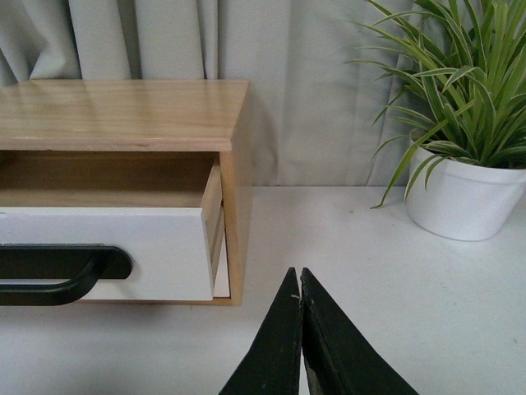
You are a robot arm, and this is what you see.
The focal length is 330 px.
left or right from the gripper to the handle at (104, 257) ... left
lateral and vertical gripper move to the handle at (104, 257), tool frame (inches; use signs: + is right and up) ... (-4.5, -2.8)
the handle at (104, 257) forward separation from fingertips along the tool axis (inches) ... 3.7
